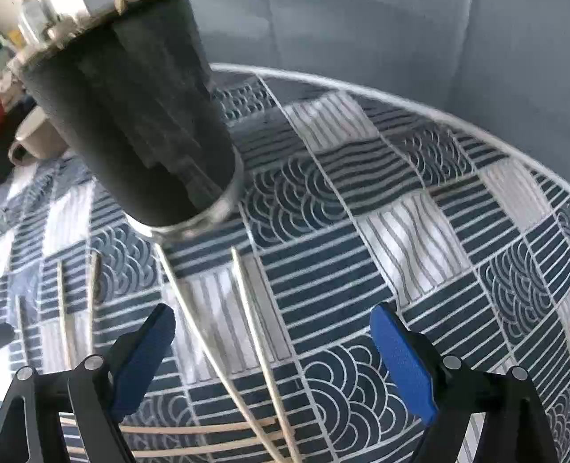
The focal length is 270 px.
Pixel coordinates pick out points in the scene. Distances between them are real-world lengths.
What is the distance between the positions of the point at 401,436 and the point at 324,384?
64 millimetres

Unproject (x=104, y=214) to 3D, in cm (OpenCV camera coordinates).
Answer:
(-17.3, -1.7, 22.2)

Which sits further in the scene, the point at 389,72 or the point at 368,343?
the point at 389,72

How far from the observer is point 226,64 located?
32.0cm

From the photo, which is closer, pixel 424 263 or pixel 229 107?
pixel 424 263

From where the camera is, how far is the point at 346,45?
0.227 metres

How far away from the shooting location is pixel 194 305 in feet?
0.575

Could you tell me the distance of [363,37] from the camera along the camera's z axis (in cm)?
21.2

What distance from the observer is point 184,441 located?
129 mm

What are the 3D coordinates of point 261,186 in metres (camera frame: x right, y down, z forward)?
(-0.019, -0.036, 0.218)

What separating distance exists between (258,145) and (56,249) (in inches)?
9.21

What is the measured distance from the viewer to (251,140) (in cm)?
24.6

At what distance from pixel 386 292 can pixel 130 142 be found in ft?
0.582

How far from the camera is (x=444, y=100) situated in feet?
0.738

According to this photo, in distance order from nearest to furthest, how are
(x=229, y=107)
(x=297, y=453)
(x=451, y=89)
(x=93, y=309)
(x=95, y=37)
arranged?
(x=95, y=37) < (x=297, y=453) < (x=93, y=309) < (x=451, y=89) < (x=229, y=107)

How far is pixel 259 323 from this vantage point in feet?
0.547

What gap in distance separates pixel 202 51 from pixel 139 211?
0.387 ft

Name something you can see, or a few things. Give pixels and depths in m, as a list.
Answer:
- upright dark holder cup (132, 111): 0.107 m
